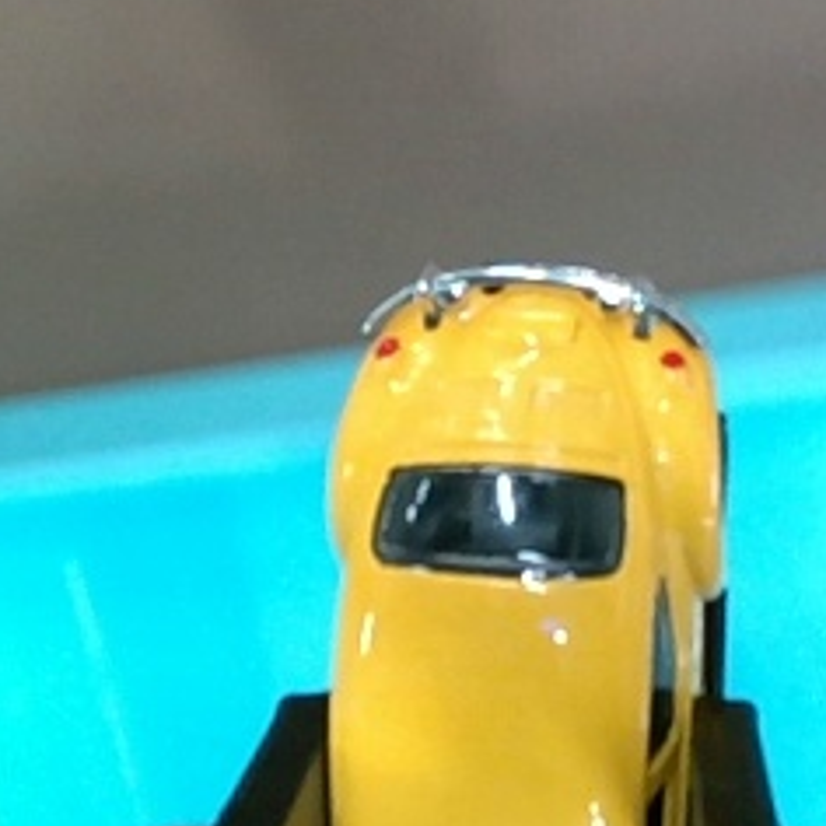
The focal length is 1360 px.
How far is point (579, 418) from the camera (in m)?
0.144
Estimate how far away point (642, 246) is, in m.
0.338
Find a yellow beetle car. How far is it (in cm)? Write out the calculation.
Pixel: (530, 421)
Opposite edges: (334, 691), (698, 691)
Span in the image = 698 - 334 = 364 px
True span ≈ 4.0 cm
Depth = focal length × true span / span in the image = 1360 × 4.0 / 364 = 14.9 cm
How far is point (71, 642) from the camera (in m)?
0.374
